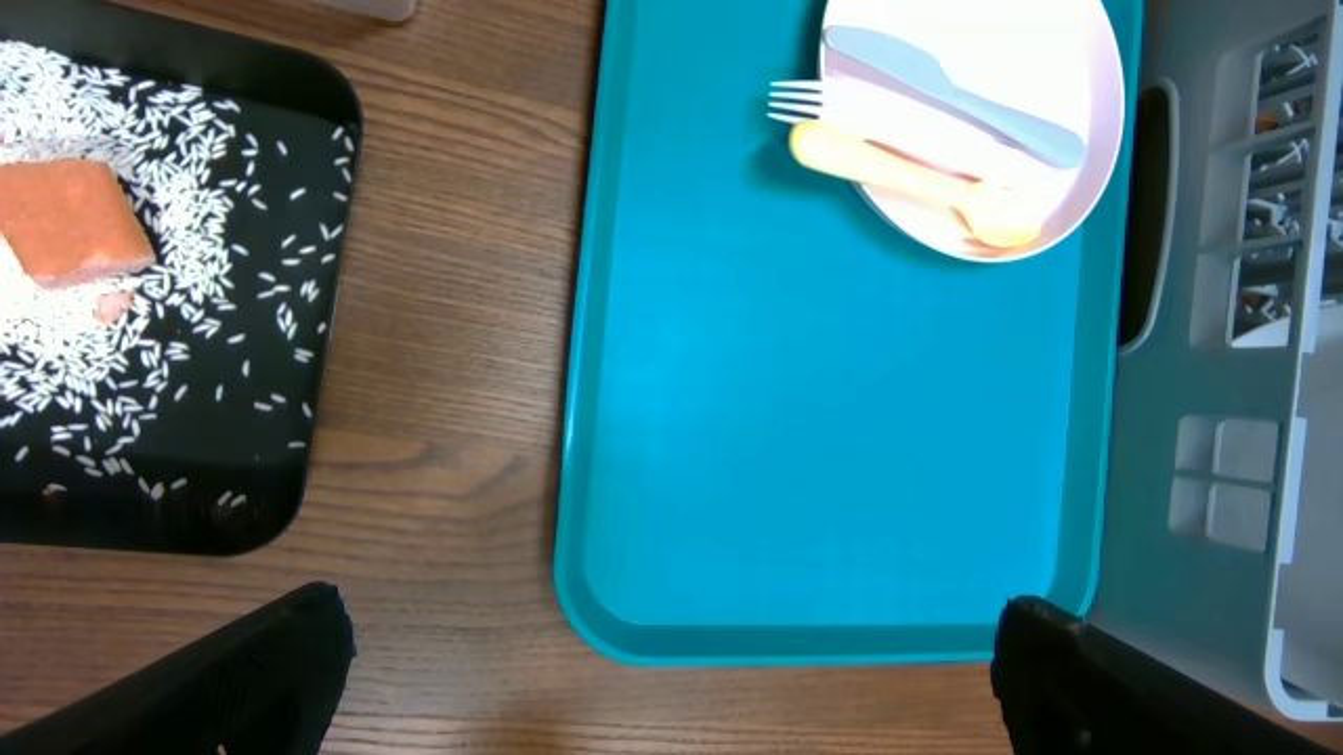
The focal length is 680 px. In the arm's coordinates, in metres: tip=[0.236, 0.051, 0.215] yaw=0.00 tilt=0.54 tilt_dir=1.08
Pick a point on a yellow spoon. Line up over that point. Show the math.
Yellow spoon: pixel (999, 210)
Going straight down, the gripper lands at: (538, 457)
Error right in the picture: about 0.243 m
Error up in the picture: about 0.129 m
Picture right, in the arm's axes = (cos(yaw), sin(yaw)) = (cos(0.00), sin(0.00)) = (1.000, 0.000)
Picture up, in the arm's axes = (-sin(yaw), cos(yaw)) = (0.000, 1.000)
Move = error right * picture right + error up * picture up = 0.243 * (1.000, 0.000) + 0.129 * (0.000, 1.000) = (0.243, 0.129) m
Goal = tip + move = (0.236, 0.051) + (0.243, 0.129) = (0.479, 0.180) m
Distance to move = sqrt(0.243^2 + 0.129^2) = 0.275 m
Already lined up (within 0.02 m)? 0.275 >= 0.02, so no
